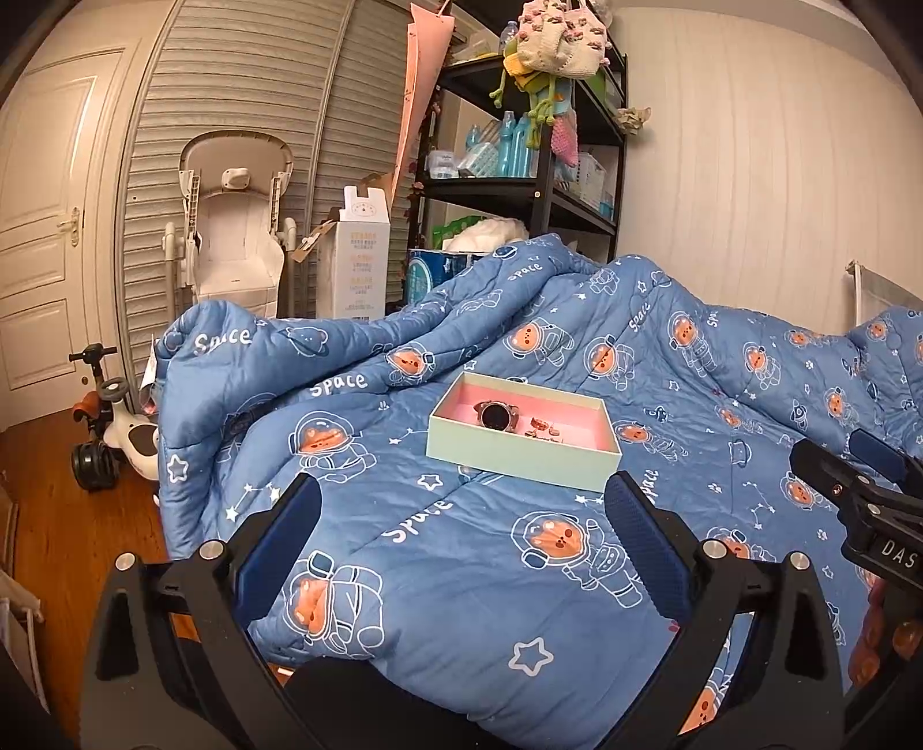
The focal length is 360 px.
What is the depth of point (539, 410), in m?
0.48
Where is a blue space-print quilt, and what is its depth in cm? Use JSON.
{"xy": [437, 571], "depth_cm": 21.7}
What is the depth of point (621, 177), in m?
1.32
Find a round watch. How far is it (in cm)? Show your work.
Pixel: (495, 415)
Opposite edges: (475, 410), (517, 420)
Size in pixels = sqrt((517 - 475)^2 + (420 - 410)^2) = 43 px
True size: about 5.4 cm
Distance = focal length * true size / size in pixels = 360 * 5.4 / 43 = 45.2 cm
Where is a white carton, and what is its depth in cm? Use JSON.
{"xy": [351, 248], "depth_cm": 66.4}
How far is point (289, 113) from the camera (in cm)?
110.5
